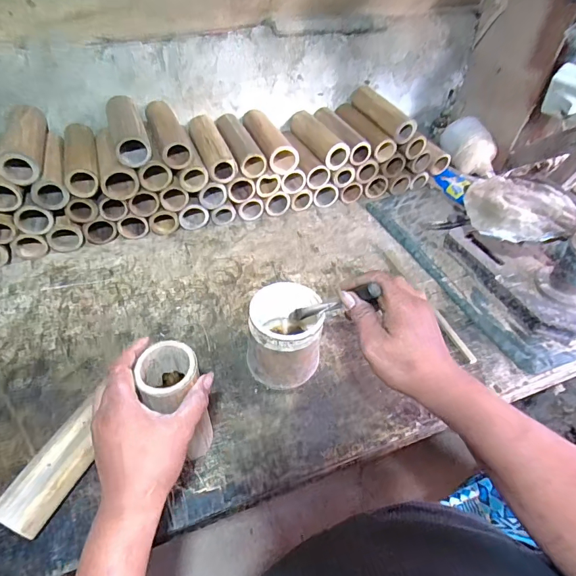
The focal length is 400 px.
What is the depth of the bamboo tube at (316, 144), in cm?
85.5
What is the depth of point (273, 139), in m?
0.780
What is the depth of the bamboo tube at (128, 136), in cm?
70.7
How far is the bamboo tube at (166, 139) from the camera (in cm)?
74.1
